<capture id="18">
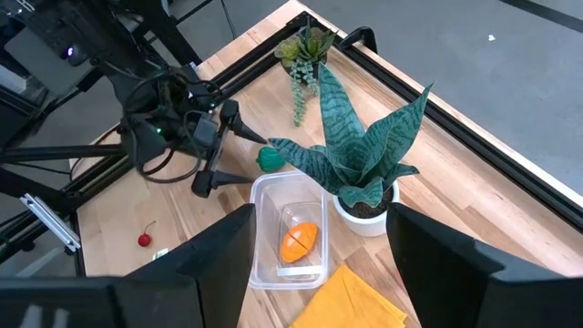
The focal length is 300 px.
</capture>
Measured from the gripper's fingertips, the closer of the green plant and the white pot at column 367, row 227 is the green plant.
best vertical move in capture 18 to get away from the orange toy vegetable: up
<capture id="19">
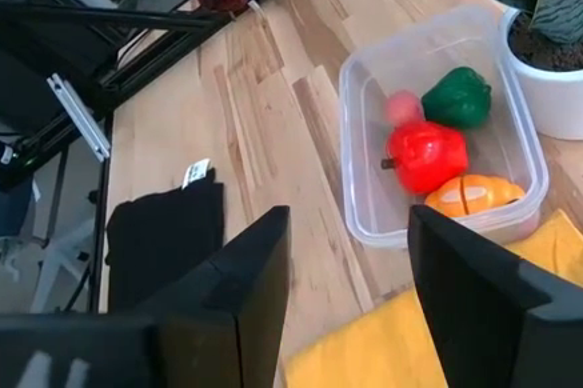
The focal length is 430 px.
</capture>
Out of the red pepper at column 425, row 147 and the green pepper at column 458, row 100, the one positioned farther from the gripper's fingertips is the green pepper.
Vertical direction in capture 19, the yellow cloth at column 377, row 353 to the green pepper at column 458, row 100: up.
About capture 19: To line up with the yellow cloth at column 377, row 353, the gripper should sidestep right.
